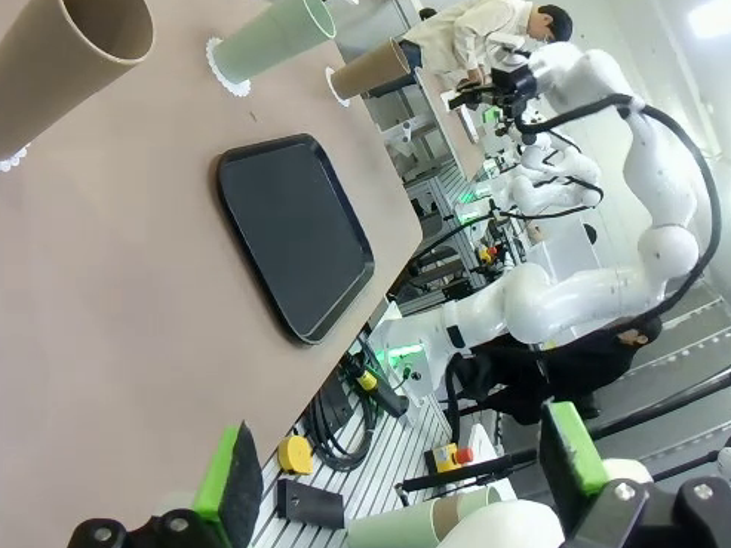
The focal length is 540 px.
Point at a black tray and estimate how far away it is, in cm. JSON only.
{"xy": [286, 206], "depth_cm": 73.6}
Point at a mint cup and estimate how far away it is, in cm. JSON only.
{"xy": [297, 24], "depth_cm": 67.8}
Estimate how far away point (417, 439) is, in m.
1.143
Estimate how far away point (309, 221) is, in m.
0.779
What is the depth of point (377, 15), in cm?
388.4
